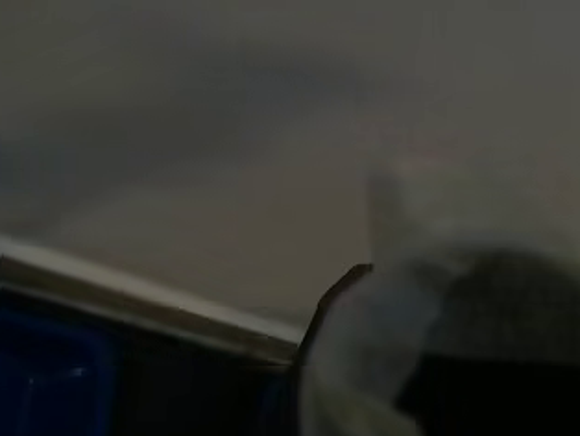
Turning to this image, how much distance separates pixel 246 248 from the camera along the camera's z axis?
0.631 m

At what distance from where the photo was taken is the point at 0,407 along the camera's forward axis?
2.236 ft

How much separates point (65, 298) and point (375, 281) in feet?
2.112

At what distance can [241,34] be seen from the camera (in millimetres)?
371

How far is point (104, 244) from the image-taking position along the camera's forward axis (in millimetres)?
651

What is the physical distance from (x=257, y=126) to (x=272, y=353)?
41.0 cm

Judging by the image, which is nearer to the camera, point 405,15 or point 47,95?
point 405,15

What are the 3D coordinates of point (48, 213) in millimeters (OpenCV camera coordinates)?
(-186, -4, 605)

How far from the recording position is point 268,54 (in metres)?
0.382

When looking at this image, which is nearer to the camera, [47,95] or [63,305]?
[47,95]

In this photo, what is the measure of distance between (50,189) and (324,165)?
212mm

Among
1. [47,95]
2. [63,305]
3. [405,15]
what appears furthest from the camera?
[63,305]

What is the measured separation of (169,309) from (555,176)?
1.354 feet

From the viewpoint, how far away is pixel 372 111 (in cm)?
41.6

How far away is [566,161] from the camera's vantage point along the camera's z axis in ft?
1.440

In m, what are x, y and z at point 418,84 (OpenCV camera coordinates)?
(0.068, -0.070, 0.388)

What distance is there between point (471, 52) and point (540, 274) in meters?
0.312

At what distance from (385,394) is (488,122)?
0.363m

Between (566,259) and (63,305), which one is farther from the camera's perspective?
(63,305)

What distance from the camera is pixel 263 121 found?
0.437 m

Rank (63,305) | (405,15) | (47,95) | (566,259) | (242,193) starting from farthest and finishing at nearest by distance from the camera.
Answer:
1. (63,305)
2. (242,193)
3. (47,95)
4. (405,15)
5. (566,259)

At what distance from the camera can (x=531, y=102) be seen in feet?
1.285

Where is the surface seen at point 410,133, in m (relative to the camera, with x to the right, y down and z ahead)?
(0.071, -0.049, 0.431)
